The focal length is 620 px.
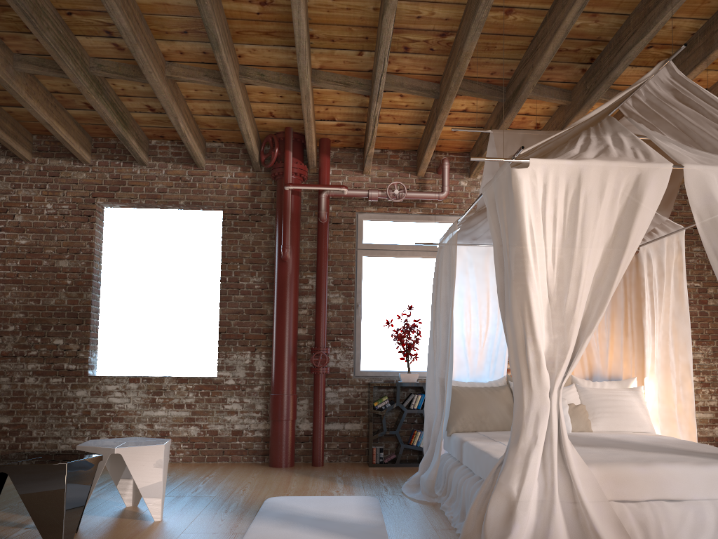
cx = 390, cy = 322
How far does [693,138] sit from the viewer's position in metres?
3.76

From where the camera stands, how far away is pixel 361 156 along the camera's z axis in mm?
6730

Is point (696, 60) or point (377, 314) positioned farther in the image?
point (377, 314)

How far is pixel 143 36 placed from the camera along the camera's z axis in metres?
4.42

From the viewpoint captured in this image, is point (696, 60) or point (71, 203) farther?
point (71, 203)

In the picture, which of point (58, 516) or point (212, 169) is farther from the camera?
point (212, 169)

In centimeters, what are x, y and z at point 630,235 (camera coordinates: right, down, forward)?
(125, -45, 320)

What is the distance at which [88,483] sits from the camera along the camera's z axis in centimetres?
342

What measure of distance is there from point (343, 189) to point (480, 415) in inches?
104

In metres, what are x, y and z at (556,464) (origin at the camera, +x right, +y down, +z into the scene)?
(0.84, 0.71, 3.09)

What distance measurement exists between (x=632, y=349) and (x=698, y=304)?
1.95 metres

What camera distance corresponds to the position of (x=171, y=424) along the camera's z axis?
250 inches

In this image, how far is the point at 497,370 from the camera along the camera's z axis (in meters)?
5.42

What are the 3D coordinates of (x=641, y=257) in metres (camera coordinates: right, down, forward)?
(2.25, -0.58, 5.54)

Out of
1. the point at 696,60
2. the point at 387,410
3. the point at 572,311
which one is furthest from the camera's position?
the point at 387,410

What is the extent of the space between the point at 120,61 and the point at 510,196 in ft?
11.9

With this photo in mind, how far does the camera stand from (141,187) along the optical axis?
6498 mm

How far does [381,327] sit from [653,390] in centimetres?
279

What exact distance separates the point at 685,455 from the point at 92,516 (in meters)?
3.78

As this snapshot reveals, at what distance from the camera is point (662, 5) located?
3926 mm

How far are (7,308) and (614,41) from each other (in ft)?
20.1

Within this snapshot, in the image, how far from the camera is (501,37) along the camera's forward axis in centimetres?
465

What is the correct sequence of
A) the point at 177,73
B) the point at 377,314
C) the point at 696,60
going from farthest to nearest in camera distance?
the point at 377,314 → the point at 177,73 → the point at 696,60
